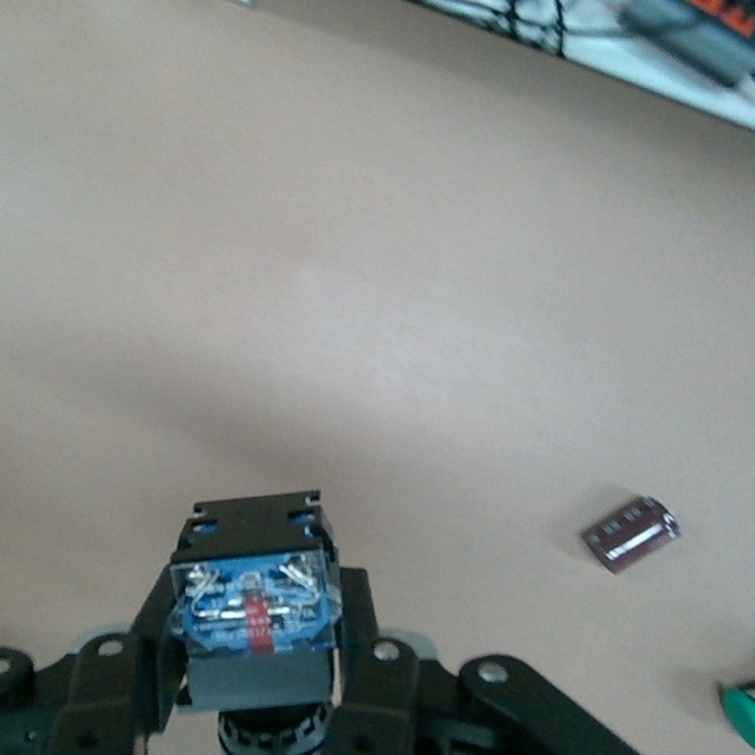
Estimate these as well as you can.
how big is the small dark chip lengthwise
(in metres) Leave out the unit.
0.055
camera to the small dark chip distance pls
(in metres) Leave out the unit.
0.398
